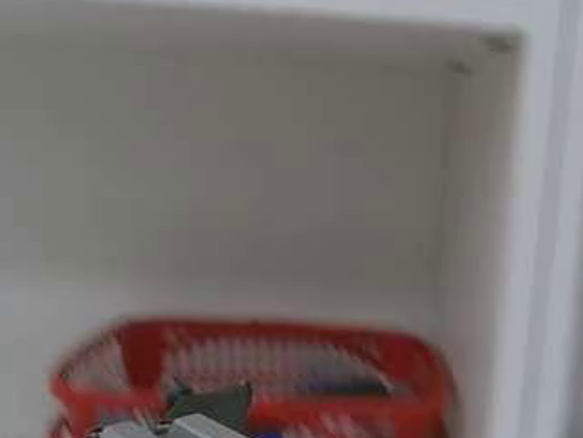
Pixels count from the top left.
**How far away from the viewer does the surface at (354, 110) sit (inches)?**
22.1 in

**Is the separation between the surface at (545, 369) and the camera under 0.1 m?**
no

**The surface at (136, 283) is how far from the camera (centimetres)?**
59.2 cm

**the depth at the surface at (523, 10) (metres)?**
0.319 m

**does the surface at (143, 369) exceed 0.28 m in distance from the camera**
yes

